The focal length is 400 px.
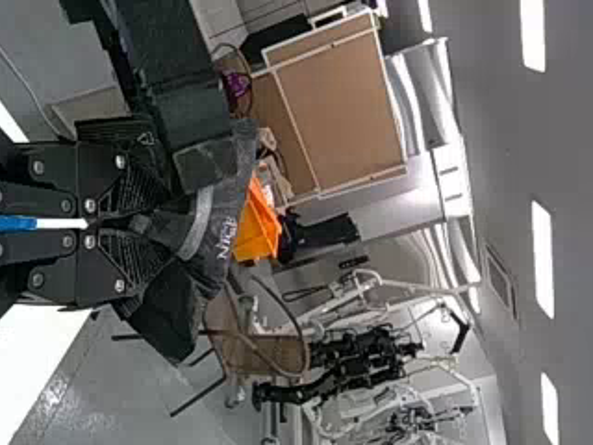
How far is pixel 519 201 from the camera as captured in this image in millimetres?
3830

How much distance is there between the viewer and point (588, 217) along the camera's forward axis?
9.249ft

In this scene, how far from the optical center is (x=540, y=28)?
2.63 m

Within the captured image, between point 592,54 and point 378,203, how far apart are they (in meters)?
3.42

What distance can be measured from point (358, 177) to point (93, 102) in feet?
8.48

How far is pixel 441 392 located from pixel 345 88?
15.479 ft

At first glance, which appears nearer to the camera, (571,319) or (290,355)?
(290,355)

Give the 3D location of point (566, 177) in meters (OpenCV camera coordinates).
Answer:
(1.988, -0.336, 2.952)

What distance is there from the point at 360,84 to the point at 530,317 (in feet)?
10.36

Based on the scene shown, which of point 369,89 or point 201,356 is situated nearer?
point 201,356

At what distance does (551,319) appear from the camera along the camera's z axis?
12.793 ft

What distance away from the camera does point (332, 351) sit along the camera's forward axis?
2982 mm

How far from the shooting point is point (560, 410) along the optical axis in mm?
4342

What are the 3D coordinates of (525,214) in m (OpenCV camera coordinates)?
(2.163, -0.079, 3.792)

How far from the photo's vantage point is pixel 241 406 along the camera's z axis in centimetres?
293.2

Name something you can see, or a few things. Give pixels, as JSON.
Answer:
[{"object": "grey band", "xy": [217, 219]}]

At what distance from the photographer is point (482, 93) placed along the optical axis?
3970 mm

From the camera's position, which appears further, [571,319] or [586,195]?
[571,319]
